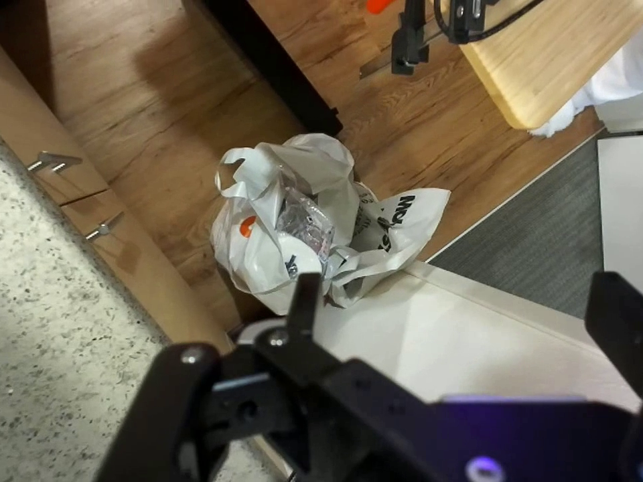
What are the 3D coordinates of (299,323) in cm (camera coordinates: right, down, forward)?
(-0.5, 2.1, 12.7)

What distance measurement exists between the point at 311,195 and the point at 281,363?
34.27 inches

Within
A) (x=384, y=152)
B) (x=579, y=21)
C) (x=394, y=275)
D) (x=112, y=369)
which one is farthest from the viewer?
(x=384, y=152)

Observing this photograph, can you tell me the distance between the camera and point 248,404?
4.57 inches

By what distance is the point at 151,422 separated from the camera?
0.09 metres

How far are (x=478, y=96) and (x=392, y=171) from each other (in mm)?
356

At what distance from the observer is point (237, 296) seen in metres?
1.29

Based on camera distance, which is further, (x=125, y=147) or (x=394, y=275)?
(x=125, y=147)

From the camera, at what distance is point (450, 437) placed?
7.4cm

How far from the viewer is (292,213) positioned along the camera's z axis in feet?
3.07

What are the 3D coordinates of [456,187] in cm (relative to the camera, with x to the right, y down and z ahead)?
(41.0, -16.2, 145.9)

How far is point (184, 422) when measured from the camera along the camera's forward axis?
0.298 feet

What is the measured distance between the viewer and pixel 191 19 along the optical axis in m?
1.18

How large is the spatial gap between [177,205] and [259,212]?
364mm

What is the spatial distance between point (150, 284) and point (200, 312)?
36.0cm

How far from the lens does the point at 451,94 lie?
140.6cm

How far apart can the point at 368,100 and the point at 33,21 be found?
77.5 cm

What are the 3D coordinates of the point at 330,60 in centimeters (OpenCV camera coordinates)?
(2.5, -47.4, 129.3)

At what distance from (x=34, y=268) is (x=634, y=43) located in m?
1.45

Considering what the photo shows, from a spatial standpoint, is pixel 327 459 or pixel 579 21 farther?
pixel 579 21

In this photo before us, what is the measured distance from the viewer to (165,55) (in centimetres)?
118.0

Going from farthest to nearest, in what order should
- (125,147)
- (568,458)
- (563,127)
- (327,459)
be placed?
(563,127), (125,147), (327,459), (568,458)
